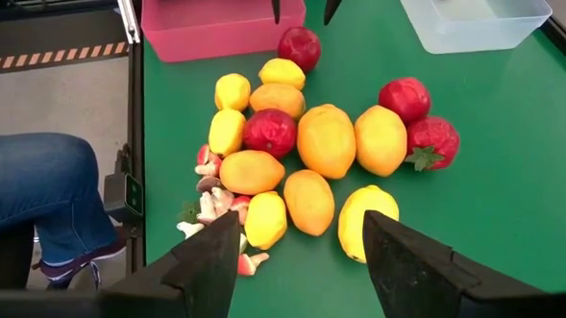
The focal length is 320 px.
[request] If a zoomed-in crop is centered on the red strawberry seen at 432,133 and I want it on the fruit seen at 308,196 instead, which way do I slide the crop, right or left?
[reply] Left.
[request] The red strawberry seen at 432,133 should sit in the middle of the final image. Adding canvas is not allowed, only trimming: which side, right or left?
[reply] Left.
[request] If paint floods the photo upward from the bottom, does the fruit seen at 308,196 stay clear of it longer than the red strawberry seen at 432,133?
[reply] No.
